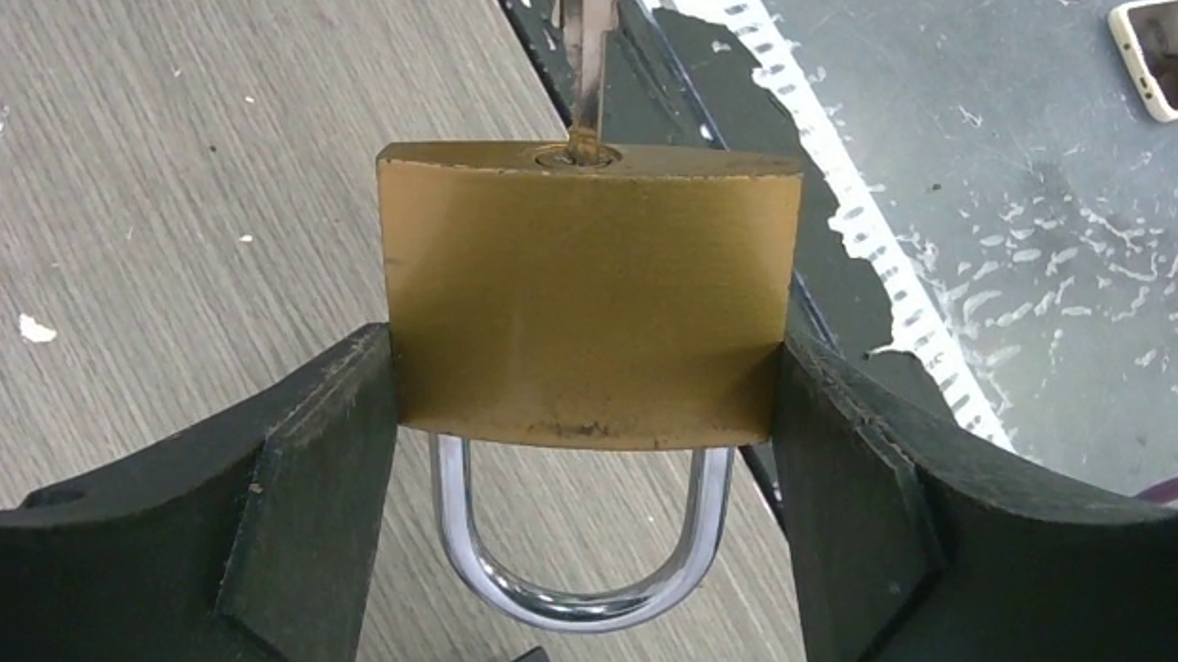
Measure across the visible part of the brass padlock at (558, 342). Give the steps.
Physical size ≈ 6.5 cm
Edge pixels: (394, 358), (787, 321)
Size in the image = sqrt((787 - 394)^2 + (358 - 321)^2) = 395 px
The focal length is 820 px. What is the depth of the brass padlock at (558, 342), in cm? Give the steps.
Distance from the camera = focal length * physical size / size in the image = 820 * 6.5 / 395 = 13.5 cm
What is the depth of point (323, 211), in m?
0.28
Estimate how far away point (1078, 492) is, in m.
0.08
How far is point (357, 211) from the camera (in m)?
0.28
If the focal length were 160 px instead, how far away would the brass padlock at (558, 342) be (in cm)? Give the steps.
Distance from the camera = focal length * physical size / size in the image = 160 * 6.5 / 395 = 2.6 cm
